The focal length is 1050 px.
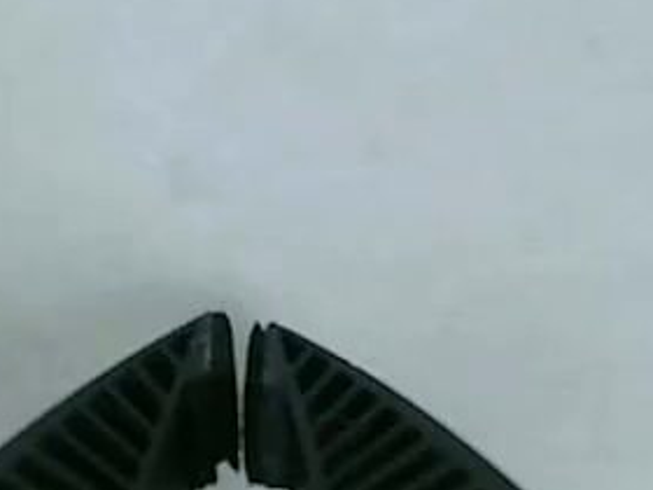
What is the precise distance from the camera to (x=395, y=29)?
11.8 centimetres

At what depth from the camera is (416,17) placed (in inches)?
4.64

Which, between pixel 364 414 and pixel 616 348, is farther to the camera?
pixel 616 348

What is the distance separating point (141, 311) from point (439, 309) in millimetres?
38

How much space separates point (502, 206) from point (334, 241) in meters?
0.02

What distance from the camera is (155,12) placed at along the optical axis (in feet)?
0.39

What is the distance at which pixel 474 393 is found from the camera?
14.1cm

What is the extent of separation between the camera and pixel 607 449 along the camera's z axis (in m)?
0.14

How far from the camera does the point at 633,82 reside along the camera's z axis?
121 millimetres

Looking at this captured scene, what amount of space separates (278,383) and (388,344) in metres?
0.03

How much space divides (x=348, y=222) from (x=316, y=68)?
0.066ft

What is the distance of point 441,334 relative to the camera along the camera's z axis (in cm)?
13.7

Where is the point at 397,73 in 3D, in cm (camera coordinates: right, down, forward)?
(0.8, -2.0, 12.1)

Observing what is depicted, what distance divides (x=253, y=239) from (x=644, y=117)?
0.05 meters

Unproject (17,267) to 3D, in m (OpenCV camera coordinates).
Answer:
(-0.039, 0.003, 0.132)

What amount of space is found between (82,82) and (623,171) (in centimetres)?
6.5

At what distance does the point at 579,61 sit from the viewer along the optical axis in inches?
4.72

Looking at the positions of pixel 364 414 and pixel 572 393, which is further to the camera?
pixel 572 393

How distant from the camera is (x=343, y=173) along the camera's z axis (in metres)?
0.13

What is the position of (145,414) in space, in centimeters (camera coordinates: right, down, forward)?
(-1.9, 1.8, 11.1)
